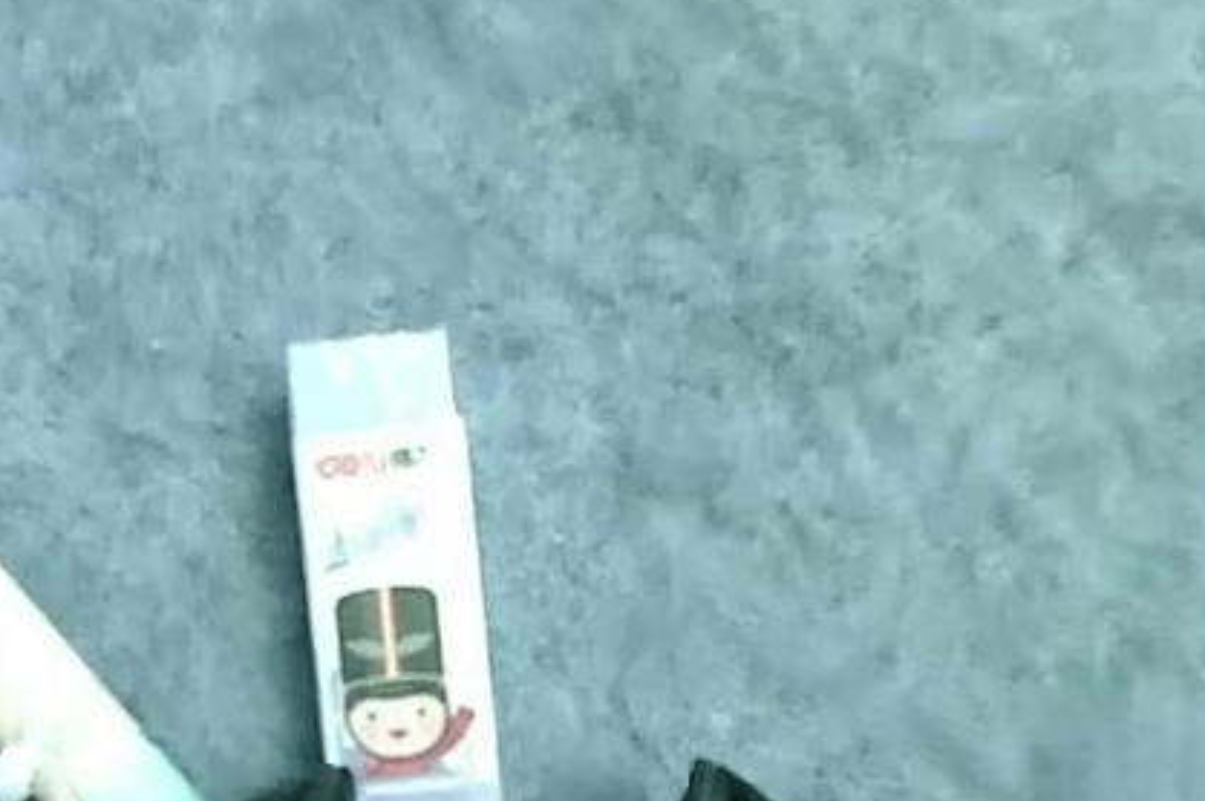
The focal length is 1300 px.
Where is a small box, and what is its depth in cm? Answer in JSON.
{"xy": [376, 427], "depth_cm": 13.5}
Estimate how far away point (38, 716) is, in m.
0.14
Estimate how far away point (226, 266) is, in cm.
15.2
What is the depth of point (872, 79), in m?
0.15
